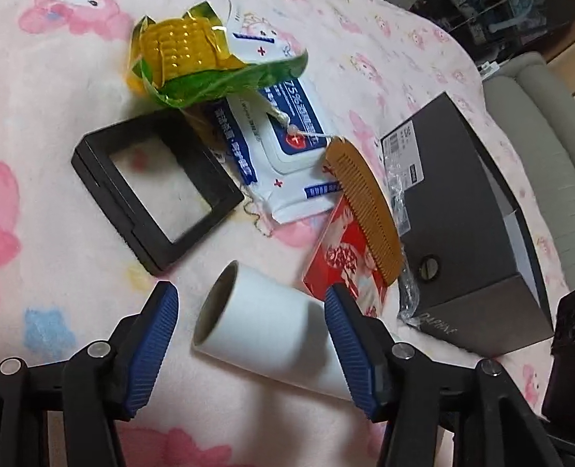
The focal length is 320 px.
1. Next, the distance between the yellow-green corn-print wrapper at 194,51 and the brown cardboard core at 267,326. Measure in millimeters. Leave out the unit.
150
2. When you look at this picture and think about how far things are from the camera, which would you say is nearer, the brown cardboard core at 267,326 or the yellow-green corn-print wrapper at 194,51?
brown cardboard core
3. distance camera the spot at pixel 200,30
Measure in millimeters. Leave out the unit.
156
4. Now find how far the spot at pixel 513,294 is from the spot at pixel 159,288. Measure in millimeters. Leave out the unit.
251
